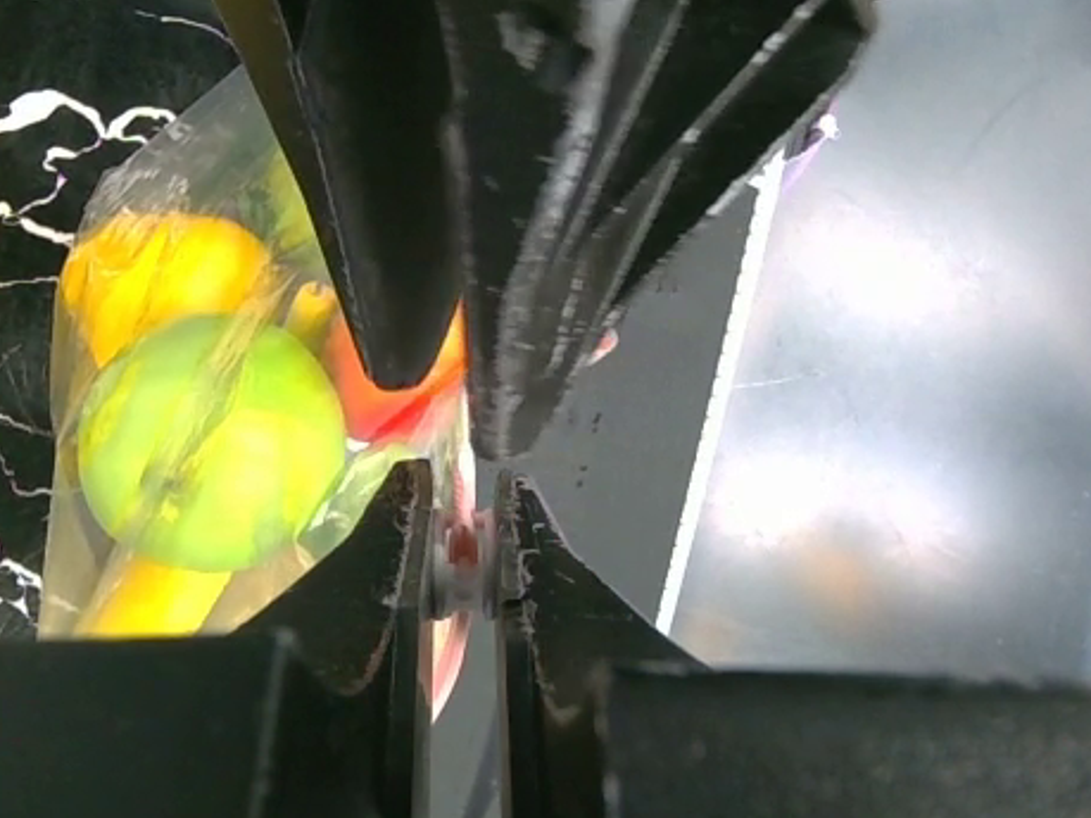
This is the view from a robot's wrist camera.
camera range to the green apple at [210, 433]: 26.0 cm
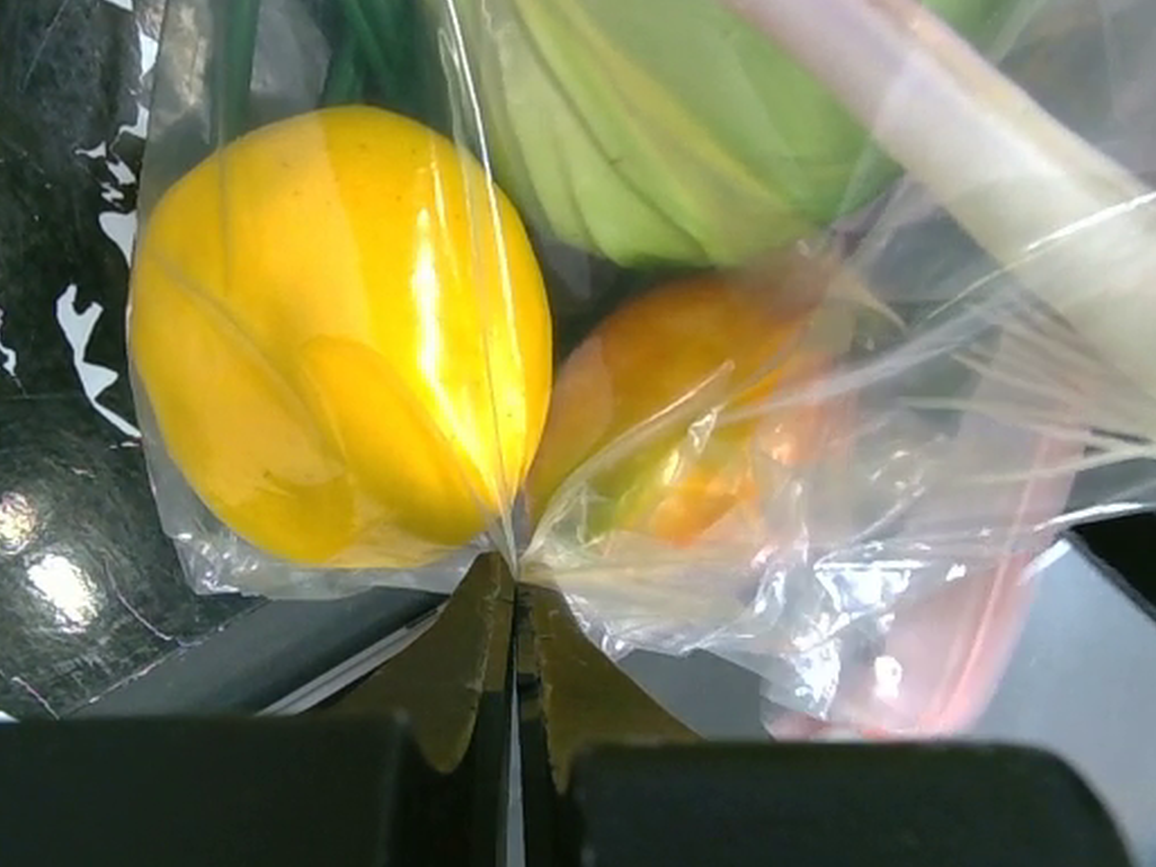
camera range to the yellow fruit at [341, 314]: 12.6 cm
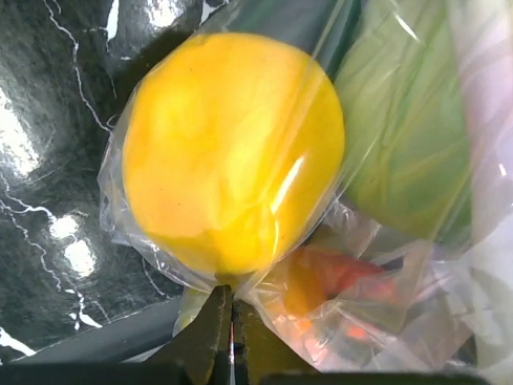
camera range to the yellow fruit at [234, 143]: 11.1 cm
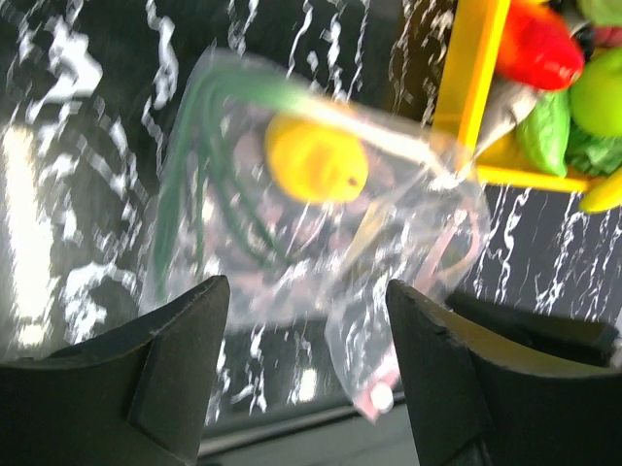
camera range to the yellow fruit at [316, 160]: 26.2 cm
